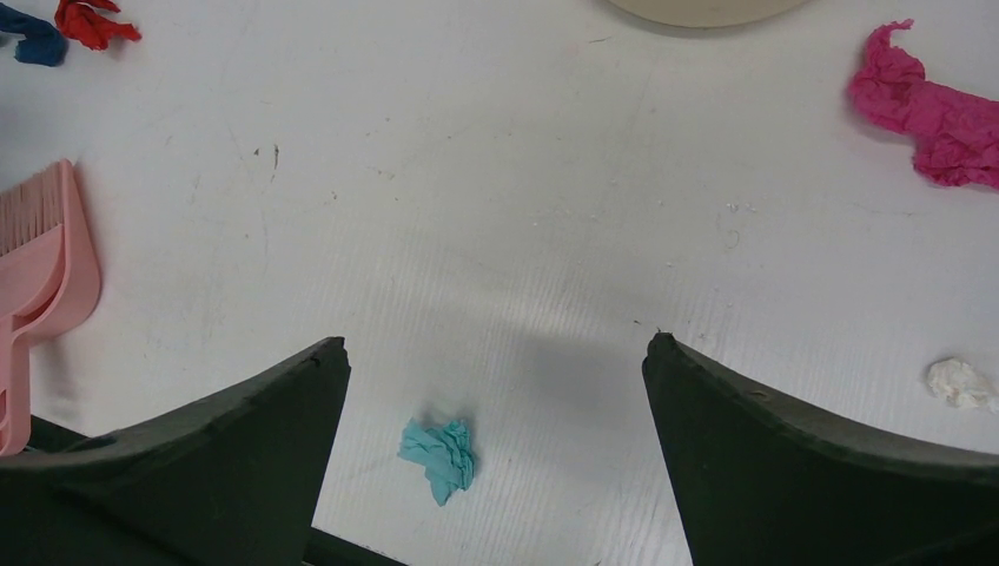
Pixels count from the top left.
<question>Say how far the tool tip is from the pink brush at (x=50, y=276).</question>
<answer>38.1 centimetres</answer>
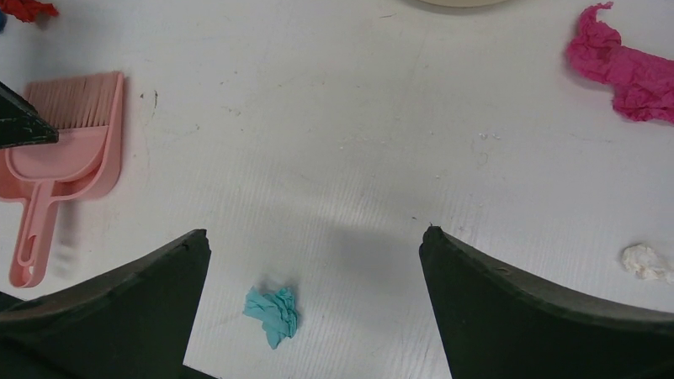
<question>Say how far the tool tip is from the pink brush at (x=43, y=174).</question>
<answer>33.5 centimetres</answer>
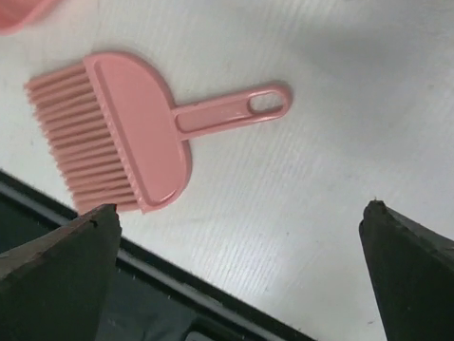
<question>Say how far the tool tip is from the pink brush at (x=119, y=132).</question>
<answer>18.1 centimetres</answer>
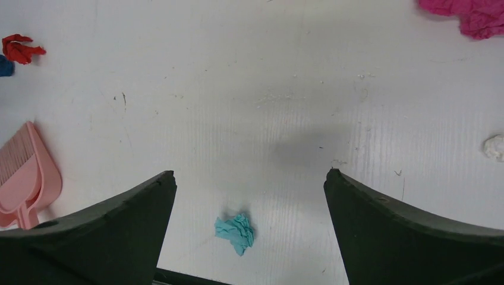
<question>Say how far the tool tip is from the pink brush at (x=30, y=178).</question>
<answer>40.1 centimetres</answer>
